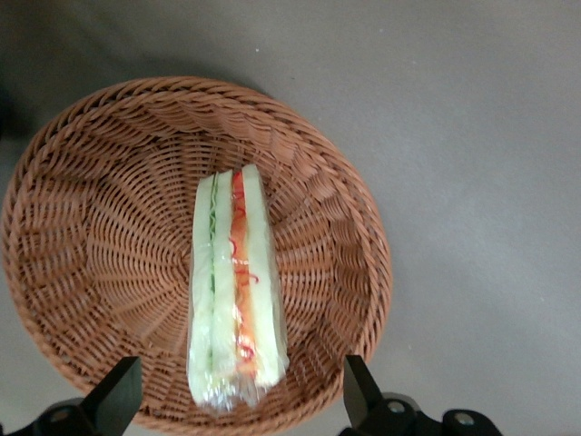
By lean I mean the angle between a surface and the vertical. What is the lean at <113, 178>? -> About 84 deg.
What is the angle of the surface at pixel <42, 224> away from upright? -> About 32 deg.
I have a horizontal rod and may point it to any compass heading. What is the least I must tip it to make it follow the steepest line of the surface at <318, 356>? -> About 60 deg.
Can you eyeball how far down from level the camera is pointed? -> About 73 deg.
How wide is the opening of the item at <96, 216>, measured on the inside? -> About 27 centimeters.
